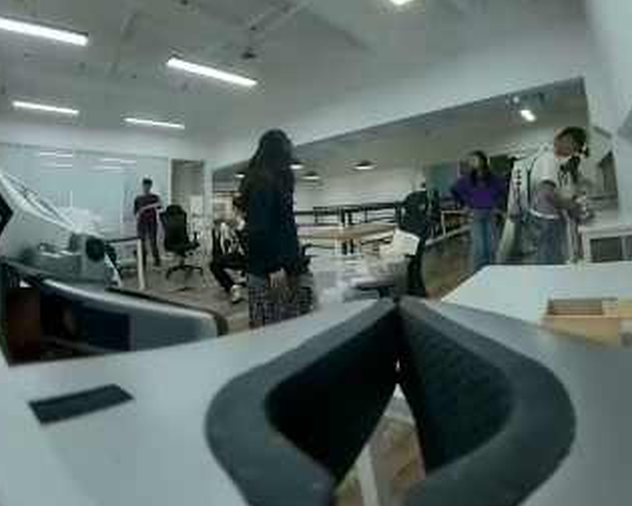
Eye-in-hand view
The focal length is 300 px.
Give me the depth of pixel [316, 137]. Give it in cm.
I'd estimate 475.4 cm.

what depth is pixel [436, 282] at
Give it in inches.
It's about 147.9 in away.

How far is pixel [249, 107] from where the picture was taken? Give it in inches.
233.0 in.

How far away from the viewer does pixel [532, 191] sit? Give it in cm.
Roughly 187.2 cm from the viewpoint.

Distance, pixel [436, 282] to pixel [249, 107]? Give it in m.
Just about 4.992 m.

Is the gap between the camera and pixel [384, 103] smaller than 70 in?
Nope

